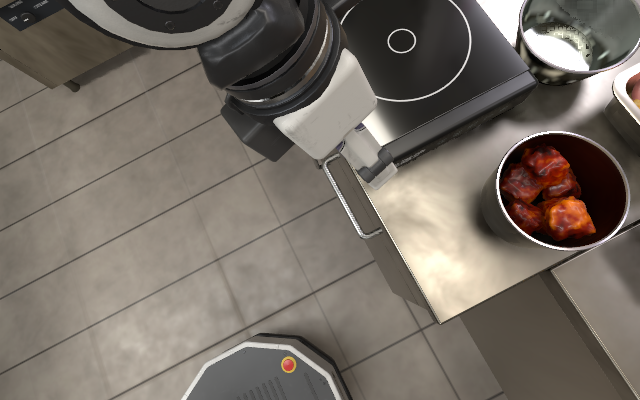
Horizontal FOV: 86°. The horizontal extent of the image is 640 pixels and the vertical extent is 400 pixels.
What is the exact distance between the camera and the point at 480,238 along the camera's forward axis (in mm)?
466

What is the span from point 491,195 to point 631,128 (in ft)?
0.696

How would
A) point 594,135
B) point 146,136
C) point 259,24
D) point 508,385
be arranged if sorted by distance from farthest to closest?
point 146,136
point 508,385
point 594,135
point 259,24

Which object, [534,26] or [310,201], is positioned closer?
[534,26]

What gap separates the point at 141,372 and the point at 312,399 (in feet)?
2.509

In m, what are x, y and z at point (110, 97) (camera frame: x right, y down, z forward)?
(-1.017, -0.498, 1.673)

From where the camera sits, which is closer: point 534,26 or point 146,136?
point 534,26

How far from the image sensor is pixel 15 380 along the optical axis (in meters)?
1.421

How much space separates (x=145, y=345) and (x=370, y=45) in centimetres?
143.8

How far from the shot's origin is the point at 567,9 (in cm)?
50.1

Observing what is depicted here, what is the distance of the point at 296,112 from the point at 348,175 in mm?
514

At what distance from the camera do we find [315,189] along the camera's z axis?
1.447m

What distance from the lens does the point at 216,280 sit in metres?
1.412

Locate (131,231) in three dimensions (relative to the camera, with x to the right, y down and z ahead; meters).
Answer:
(-0.824, 0.138, 1.505)

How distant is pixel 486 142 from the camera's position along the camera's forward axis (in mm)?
494

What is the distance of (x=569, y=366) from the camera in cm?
55.8

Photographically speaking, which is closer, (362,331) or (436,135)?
(436,135)

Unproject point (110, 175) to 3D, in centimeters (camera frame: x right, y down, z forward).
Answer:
(-96.0, -11.2, 157.9)

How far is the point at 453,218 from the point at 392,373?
0.994 meters

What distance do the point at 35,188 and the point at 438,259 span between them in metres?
1.885

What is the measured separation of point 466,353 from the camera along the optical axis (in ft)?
4.079

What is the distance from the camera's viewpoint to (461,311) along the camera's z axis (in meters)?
0.449

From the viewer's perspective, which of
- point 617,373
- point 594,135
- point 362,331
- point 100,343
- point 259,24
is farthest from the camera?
point 100,343
